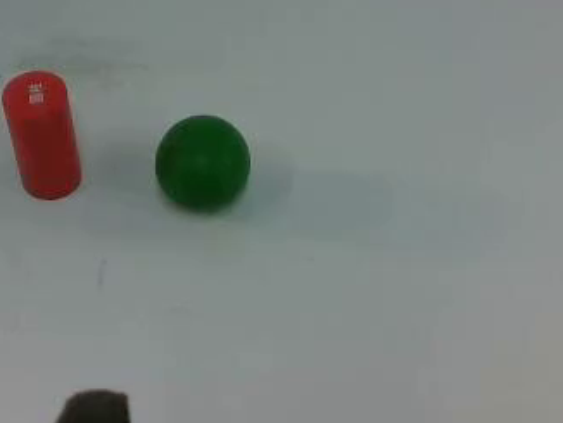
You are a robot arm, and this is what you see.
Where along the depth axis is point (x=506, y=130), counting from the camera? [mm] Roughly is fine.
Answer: 524 millimeters
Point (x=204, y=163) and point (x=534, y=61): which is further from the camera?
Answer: Point (x=534, y=61)
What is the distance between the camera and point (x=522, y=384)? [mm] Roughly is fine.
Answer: 438 millimeters
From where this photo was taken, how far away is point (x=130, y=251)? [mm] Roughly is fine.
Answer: 466 millimeters
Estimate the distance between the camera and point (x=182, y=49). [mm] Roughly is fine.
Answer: 548 millimeters
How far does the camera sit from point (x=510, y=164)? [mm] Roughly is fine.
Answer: 511 millimeters
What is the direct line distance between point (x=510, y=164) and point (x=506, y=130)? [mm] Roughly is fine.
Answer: 22 millimeters
